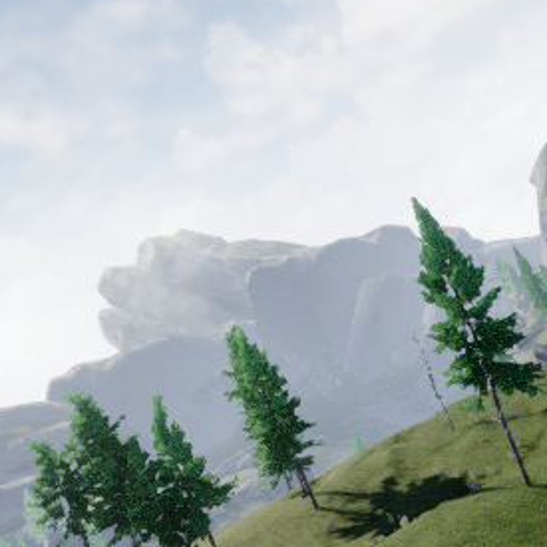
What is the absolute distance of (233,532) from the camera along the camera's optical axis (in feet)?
162

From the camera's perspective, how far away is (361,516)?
41.9 m

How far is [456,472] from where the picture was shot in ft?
132

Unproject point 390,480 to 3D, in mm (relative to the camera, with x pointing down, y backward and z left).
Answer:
(14190, -44966, -8295)

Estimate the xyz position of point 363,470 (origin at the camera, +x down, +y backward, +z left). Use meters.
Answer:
(14.60, -48.71, -6.88)

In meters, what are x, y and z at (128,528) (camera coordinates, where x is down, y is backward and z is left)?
(15.27, -40.42, 8.66)

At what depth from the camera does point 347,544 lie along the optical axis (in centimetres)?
3851

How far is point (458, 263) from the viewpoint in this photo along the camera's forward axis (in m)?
31.7

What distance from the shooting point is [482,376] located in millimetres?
31761

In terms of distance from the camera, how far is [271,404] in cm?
4525

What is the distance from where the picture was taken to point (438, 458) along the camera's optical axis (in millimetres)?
44896

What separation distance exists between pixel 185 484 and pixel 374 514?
39.5 feet

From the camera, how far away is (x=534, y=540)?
26667 millimetres
